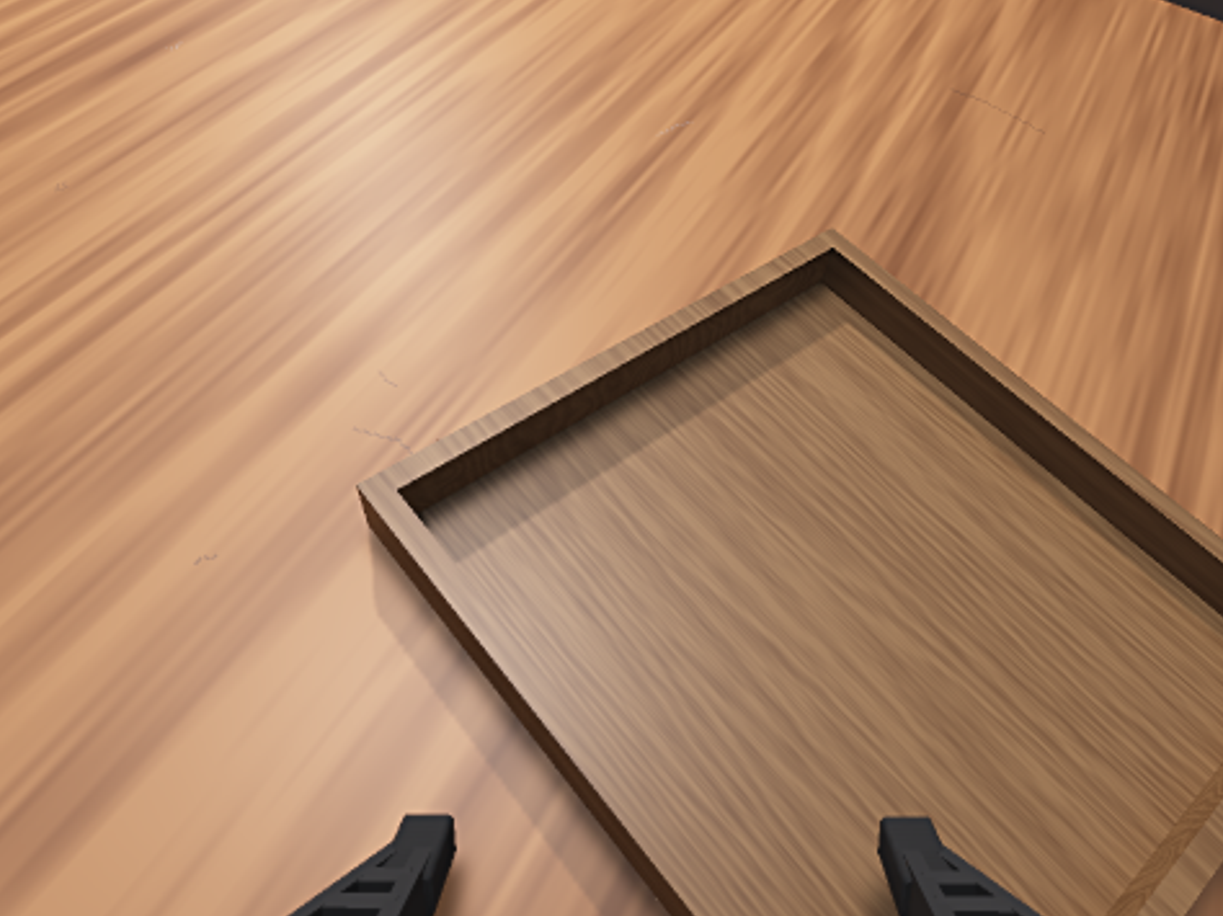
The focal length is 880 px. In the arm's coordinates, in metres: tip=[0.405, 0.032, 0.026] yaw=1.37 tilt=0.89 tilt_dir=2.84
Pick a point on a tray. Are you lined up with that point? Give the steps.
Tray: at (860, 656)
Spot straight below the gripper: (655, 852)
Offset right in the image ≈ 0.039 m
Offset up in the image ≈ 0.037 m
Image right, in the arm's axes = (cos(yaw), sin(yaw)) = (cos(1.37), sin(1.37)) = (0.199, 0.980)
Image up, in the arm's axes = (-sin(yaw), cos(yaw)) = (-0.980, 0.199)
Move = offset right × image right + offset up × image up = 0.039 × (0.199, 0.980) + 0.037 × (-0.980, 0.199) = (-0.028, 0.046) m
Goal = tip + move = (0.405, 0.032) + (-0.028, 0.046) = (0.377, 0.078) m
Distance to move = √((-0.028)² + 0.046²) = 0.054 m
Lined up (within 0.02 m)? 0.054 ≥ 0.02, so no
